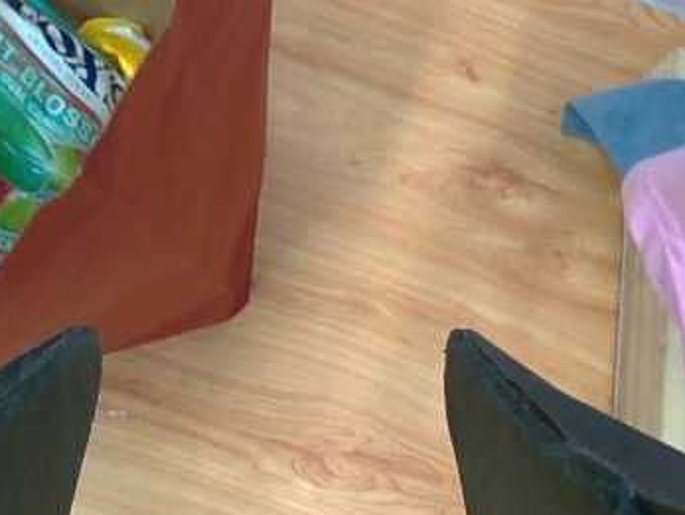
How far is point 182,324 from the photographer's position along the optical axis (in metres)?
0.386

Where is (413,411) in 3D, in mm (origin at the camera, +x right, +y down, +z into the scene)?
(39, 85, 430)

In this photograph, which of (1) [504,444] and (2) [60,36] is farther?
(2) [60,36]

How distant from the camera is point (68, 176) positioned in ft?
1.049

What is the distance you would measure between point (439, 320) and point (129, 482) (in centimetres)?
19.2

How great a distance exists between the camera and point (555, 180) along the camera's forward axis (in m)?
0.468

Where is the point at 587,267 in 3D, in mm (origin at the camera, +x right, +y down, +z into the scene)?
(143, 6, 460)

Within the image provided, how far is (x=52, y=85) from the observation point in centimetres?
32.3

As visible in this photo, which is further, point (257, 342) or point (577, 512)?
point (257, 342)

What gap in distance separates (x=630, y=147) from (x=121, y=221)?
12.15 inches

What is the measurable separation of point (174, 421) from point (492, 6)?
0.317 metres

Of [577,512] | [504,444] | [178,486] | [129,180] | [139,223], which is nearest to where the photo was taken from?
[577,512]

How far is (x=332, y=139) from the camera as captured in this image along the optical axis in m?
0.455

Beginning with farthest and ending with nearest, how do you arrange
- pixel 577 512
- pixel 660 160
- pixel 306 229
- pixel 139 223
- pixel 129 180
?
pixel 306 229
pixel 660 160
pixel 139 223
pixel 129 180
pixel 577 512

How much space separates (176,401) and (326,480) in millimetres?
92

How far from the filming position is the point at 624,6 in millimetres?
497

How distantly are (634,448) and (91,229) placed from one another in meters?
0.158

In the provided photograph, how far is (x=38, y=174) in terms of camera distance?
311 millimetres

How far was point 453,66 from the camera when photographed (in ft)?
1.556

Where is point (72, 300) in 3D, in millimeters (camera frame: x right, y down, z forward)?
(-84, 14, 235)

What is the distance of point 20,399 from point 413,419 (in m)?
0.340

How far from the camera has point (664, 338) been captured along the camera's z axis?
404mm

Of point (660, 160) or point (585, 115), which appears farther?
point (585, 115)
